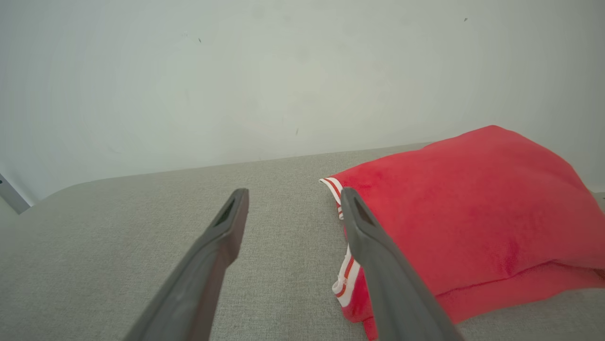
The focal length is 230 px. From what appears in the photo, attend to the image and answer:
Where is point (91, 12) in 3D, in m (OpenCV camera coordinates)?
(-0.473, -0.354, 0.488)

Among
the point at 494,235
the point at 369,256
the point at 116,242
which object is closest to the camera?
the point at 369,256

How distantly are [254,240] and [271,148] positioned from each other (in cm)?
39.6

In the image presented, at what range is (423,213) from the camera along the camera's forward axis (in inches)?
8.20

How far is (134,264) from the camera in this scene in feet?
0.880

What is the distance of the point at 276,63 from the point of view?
0.524 meters

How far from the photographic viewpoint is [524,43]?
1.521 feet

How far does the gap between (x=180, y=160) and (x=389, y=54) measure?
61.8 cm

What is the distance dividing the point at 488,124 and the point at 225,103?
0.659m

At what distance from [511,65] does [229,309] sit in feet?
2.287

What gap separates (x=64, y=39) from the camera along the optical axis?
52.3cm

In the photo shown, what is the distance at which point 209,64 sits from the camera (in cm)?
53.5

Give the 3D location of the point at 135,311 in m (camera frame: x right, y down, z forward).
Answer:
(-0.164, 0.141, 0.222)

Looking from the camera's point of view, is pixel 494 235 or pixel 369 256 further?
pixel 494 235

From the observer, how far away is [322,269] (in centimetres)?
22.9

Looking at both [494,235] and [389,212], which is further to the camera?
[389,212]

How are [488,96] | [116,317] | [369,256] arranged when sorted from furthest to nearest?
[488,96] > [116,317] > [369,256]

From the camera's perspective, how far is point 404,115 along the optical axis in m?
0.566

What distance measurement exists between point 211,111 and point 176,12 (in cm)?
22.0

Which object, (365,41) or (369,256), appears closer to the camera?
(369,256)

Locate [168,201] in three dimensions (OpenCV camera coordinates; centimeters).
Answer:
(-21.5, 5.1, 37.1)

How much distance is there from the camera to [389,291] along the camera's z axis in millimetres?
63
